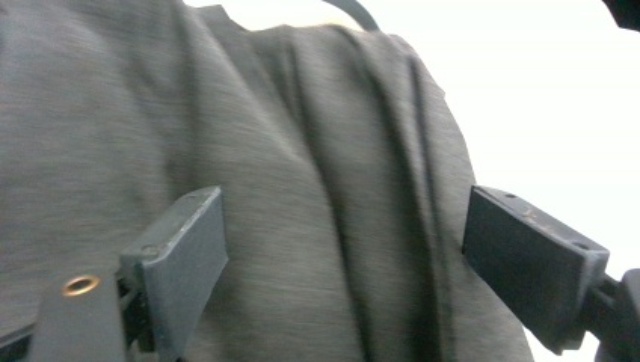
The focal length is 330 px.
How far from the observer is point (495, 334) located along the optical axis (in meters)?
0.130

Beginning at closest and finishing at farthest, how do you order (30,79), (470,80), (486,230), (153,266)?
(153,266) → (486,230) → (30,79) → (470,80)

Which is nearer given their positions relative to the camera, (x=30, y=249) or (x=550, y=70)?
(x=30, y=249)

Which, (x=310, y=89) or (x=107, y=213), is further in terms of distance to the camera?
(x=310, y=89)

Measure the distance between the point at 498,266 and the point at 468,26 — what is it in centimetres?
37.1

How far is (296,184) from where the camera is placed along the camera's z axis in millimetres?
154

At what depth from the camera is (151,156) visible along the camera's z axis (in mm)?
148

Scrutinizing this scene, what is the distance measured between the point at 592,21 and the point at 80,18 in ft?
2.161

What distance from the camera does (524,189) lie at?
0.322 meters

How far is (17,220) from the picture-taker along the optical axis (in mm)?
113

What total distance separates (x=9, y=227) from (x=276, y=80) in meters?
0.126

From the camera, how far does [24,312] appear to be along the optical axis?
0.104 m

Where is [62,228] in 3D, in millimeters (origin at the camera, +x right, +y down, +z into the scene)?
(-95, 17, 120)

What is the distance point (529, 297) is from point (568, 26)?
553mm

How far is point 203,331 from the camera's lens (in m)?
0.123

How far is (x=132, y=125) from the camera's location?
0.150 m

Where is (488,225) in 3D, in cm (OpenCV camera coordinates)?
(5.5, 1.4, 10.6)

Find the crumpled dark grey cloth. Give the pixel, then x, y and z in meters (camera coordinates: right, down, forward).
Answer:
(302, 187), at (-0.008, 0.003, 0.155)
